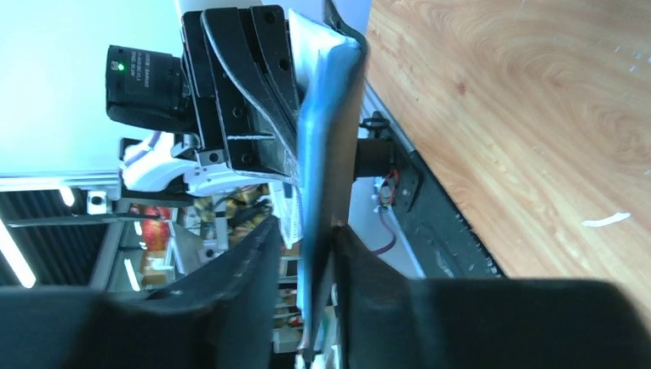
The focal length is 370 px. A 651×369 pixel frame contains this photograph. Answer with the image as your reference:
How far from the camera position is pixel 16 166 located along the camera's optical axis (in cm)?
80.3

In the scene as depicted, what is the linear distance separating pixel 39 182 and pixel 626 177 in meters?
1.040

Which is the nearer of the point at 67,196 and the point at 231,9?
the point at 231,9

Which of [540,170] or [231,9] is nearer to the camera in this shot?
[231,9]

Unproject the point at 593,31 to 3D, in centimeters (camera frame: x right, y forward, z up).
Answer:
(19.0, 25.8, 10.9)

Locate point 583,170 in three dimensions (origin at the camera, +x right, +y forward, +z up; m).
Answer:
(0.191, 0.271, 0.011)

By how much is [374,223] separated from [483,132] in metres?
0.342

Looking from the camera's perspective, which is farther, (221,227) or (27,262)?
(27,262)

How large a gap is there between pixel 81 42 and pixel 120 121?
53.1cm

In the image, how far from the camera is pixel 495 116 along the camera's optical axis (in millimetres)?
359

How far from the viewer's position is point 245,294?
8.3cm

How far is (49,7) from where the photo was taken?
624 mm

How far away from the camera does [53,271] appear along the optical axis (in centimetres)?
364.5

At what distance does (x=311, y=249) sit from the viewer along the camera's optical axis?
12.2cm

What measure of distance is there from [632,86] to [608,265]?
4.78 inches

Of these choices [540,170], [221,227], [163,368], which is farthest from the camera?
[221,227]

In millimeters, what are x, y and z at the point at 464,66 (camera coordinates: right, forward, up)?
(155, 406, 131)

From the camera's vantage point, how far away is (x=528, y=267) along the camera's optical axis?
0.327 meters

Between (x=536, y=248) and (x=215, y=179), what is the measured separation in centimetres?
43.7

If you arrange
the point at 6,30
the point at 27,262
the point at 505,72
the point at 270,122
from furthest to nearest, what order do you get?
the point at 27,262
the point at 6,30
the point at 505,72
the point at 270,122

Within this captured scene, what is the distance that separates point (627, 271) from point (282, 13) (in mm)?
281

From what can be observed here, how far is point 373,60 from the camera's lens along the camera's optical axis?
0.664m

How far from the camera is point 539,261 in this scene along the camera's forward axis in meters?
0.315
